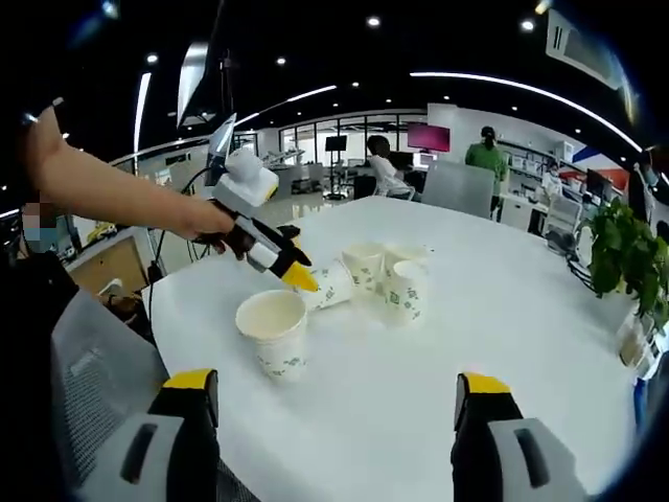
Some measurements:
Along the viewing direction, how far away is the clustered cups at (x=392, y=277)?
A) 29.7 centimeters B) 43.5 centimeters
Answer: A
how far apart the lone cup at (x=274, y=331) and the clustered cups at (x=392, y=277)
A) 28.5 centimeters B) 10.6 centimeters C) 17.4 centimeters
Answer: C
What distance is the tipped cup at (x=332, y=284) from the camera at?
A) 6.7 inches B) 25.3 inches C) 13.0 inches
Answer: C
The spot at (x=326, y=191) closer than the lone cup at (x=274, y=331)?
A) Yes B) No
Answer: B
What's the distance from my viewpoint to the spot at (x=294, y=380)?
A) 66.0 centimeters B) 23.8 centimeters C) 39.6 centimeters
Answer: B
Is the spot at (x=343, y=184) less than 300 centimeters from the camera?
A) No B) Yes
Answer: A
